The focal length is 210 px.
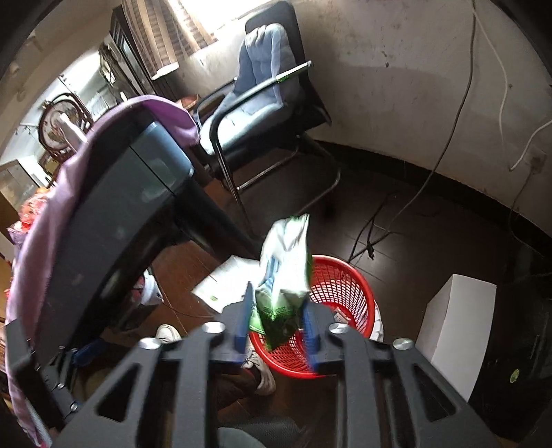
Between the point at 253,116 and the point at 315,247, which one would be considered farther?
the point at 315,247

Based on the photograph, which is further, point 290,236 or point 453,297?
point 453,297

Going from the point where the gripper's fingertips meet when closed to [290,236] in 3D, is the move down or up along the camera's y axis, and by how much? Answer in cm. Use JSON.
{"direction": "up", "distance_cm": 3.5}

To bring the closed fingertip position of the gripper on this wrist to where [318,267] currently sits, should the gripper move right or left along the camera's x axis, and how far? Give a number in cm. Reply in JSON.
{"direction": "right", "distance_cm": 7.1}

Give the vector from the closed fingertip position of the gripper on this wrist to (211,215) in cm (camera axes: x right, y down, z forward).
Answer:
(-9.5, -6.4, 16.1)

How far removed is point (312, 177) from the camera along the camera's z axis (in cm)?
108.4

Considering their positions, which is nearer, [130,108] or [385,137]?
[130,108]

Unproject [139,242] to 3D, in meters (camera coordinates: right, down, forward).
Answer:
(-0.172, 0.010, 0.224)

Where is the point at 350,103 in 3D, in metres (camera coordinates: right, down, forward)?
(0.304, -0.553, 0.733)

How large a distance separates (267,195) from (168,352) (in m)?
1.104

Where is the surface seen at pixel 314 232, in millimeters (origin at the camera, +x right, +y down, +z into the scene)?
(157, -11, 893)

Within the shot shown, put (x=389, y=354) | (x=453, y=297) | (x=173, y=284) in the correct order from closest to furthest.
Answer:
(x=389, y=354), (x=453, y=297), (x=173, y=284)

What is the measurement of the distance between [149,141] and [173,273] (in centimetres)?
108.1

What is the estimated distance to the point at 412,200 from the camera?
2.331 feet

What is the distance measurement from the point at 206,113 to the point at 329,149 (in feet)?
2.263

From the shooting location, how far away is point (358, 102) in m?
0.700

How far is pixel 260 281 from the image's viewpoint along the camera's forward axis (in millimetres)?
102

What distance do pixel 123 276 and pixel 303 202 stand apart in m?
0.873

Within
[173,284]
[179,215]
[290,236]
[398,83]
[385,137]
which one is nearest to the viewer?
[290,236]

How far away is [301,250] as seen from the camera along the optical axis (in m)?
0.114

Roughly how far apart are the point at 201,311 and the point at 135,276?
70.8cm

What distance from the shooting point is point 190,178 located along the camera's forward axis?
0.242 meters

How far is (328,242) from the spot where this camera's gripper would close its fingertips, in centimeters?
74.0

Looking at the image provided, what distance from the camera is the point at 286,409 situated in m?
0.533

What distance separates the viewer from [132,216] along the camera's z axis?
19.9cm

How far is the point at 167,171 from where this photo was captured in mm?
208

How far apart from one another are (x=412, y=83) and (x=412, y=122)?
16.3 cm
